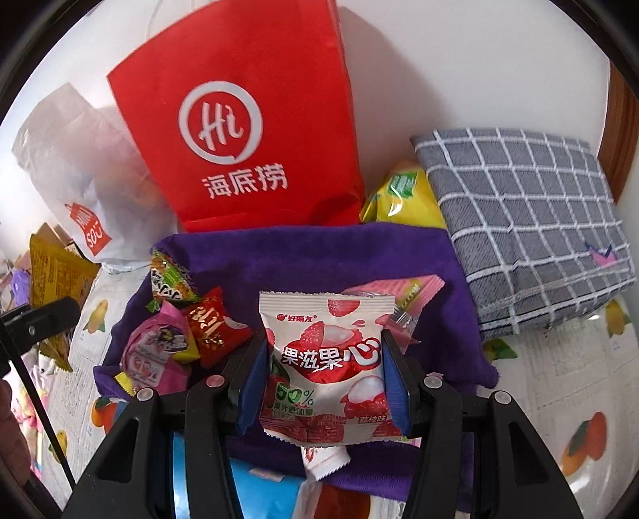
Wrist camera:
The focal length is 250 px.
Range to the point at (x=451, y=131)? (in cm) approximately 22.4 cm
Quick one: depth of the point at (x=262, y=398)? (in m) approximately 0.091 m
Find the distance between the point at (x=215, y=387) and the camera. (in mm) approximately 71 mm
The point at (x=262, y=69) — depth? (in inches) approximately 5.3 in
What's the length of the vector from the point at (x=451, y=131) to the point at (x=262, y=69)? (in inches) approximately 8.4 in
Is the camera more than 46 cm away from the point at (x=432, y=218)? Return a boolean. false
